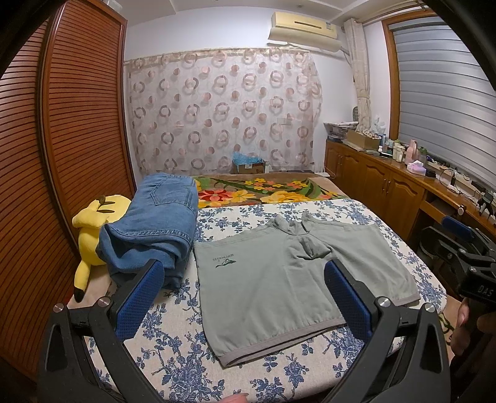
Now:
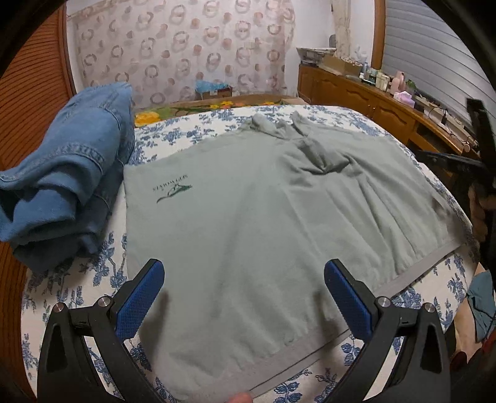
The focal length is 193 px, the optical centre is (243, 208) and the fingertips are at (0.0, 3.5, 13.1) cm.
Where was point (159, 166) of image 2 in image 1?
[216, 246]
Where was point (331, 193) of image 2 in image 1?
[311, 271]
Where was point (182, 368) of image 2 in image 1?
[222, 342]
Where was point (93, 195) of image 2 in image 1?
[184, 258]
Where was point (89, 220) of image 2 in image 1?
[179, 270]
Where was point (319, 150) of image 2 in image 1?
[310, 245]
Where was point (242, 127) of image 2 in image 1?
[268, 223]
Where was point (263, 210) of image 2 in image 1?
[271, 278]
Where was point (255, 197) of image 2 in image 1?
[269, 271]
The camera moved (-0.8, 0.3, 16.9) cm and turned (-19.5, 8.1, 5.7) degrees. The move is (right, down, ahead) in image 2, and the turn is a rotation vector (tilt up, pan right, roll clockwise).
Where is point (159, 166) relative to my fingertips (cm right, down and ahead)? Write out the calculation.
Match in image 1: (216, 246)
Lens distortion: too large to triangulate
Estimated depth ≈ 21.4 cm
Right of the camera ≈ -10.2 cm
Down from the camera ≈ -5.1 cm
From the fingertips = (right, down, depth) - fingertips = (-10.2, -5.1, 21.4) - (0.0, 3.5, 13.1) = (-10.2, -8.6, 8.3) cm
Between the fingers? no
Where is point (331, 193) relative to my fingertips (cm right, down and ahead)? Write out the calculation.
Match in image 1: (311, 271)
Lens distortion: too large to triangulate
Estimated depth ≈ 18.3 cm
Right of the camera ≈ 9.0 cm
Down from the camera ≈ -1.5 cm
From the fingertips = (right, down, depth) - fingertips = (9.0, -1.5, 18.3) - (0.0, 3.5, 13.1) = (9.0, -5.0, 5.2) cm
Between the fingers? no
